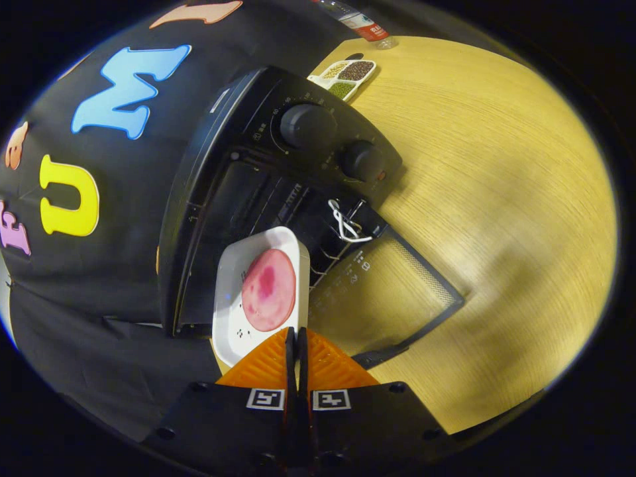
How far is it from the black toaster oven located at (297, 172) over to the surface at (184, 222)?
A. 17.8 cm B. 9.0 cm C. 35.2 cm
B
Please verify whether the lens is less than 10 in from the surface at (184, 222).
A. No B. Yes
B
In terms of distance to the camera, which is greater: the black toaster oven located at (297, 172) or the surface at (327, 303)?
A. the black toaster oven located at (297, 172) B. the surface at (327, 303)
B
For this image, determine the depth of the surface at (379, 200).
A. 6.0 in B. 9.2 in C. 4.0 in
B
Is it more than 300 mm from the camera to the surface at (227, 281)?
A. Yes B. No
B
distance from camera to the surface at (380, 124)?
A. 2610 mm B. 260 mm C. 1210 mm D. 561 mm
B
